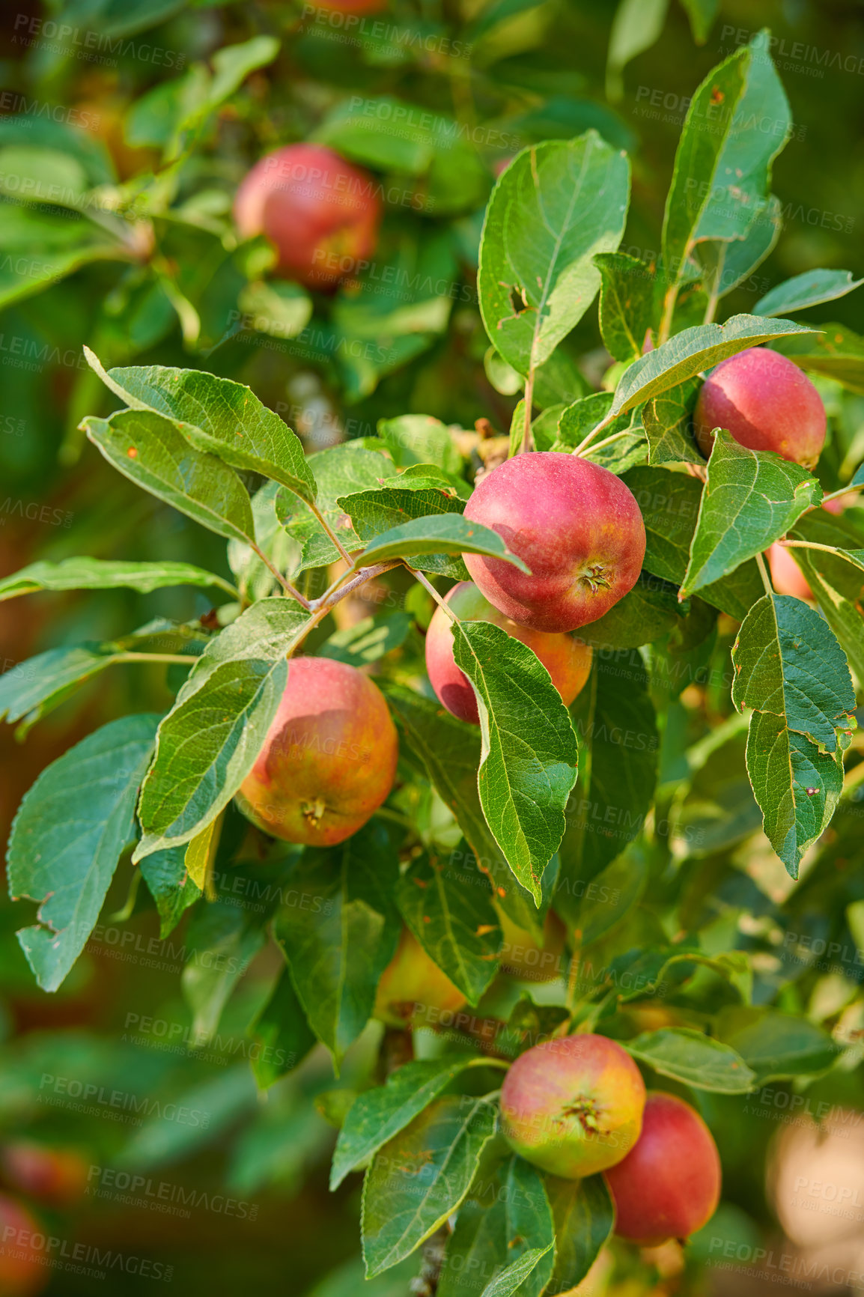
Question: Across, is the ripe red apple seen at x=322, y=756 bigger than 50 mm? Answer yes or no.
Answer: Yes

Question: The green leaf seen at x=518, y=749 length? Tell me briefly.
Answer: My estimate is 86 mm.

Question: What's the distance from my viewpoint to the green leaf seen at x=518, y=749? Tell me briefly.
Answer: It's roughly 529 mm from the lens.

